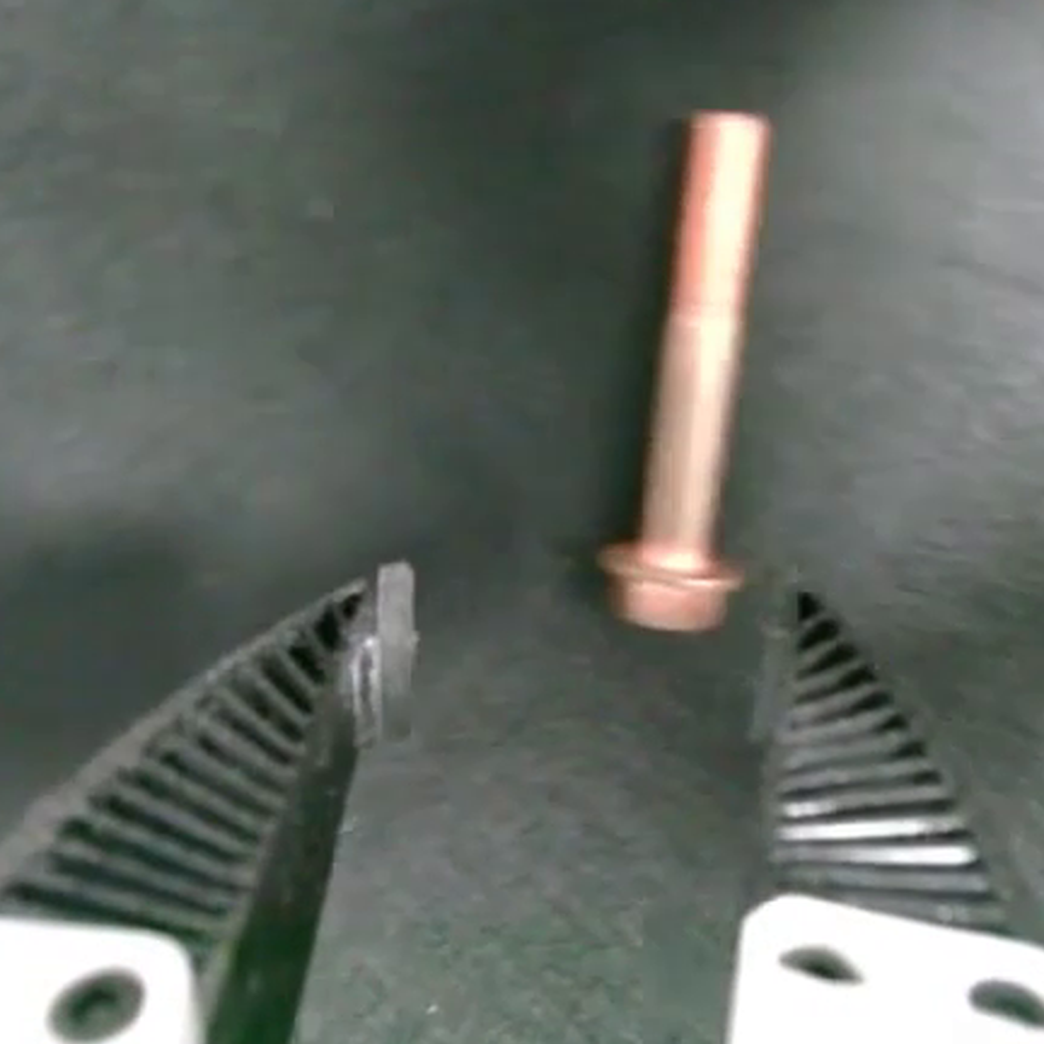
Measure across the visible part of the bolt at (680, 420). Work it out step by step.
True span ≈ 7.7 cm
Opposite edges: (666, 630), (703, 111)
Apparent span = √((703 - 666)² + (630 - 111)²) = 520 px
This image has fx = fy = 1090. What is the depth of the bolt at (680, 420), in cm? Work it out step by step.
Distance = focal length × true span / apparent span = 1090 × 7.7 / 520 = 16.1 cm
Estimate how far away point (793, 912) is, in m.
0.079
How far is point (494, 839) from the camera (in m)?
0.191
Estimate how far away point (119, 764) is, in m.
0.095
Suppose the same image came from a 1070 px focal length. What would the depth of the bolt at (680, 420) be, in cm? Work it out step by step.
Distance = focal length × true span / apparent span = 1070 × 7.7 / 520 = 15.8 cm
